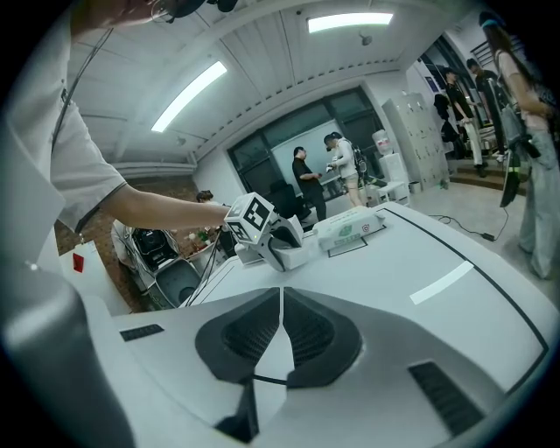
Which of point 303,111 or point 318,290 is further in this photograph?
point 303,111

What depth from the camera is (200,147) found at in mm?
2561

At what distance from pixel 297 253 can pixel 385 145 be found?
2708 millimetres

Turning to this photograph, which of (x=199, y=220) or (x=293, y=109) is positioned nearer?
(x=199, y=220)

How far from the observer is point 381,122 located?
204.8 centimetres

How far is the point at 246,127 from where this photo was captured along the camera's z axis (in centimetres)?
235.7

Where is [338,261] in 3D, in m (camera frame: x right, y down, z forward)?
(0.125, 0.086, 0.270)

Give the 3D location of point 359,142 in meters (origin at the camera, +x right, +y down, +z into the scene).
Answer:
(1.687, -1.719, 2.357)

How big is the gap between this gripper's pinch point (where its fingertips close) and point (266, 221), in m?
0.16

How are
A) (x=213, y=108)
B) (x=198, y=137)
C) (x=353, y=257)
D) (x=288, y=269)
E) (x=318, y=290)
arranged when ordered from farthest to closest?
(x=198, y=137) → (x=213, y=108) → (x=288, y=269) → (x=353, y=257) → (x=318, y=290)

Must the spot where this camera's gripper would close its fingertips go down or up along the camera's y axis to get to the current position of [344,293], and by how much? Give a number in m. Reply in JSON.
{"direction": "down", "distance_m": 0.063}

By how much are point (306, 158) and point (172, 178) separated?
297.5 cm

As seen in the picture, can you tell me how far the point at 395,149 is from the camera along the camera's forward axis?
6.278 ft

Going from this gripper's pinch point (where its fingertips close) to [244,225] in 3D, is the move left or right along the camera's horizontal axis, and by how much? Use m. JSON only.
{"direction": "left", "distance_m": 0.056}

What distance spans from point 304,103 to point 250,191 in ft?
7.63

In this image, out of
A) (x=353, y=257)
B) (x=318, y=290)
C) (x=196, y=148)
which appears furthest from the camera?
(x=196, y=148)

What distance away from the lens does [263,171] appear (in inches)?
113.89

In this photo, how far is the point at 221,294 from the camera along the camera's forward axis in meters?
0.34

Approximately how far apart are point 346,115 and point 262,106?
181.0cm

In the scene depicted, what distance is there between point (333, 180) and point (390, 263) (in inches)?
113.08

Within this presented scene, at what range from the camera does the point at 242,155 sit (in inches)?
112.80

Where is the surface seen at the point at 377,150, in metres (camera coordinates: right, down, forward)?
(2.117, -1.575, 2.310)

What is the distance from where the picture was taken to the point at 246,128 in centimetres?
237.1

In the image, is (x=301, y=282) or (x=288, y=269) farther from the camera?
(x=288, y=269)

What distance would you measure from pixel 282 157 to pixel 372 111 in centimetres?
235.5

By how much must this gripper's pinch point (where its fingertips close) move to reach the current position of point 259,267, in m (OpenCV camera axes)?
(-0.062, 0.094, 0.305)

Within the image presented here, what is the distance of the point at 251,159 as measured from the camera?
286.0 centimetres
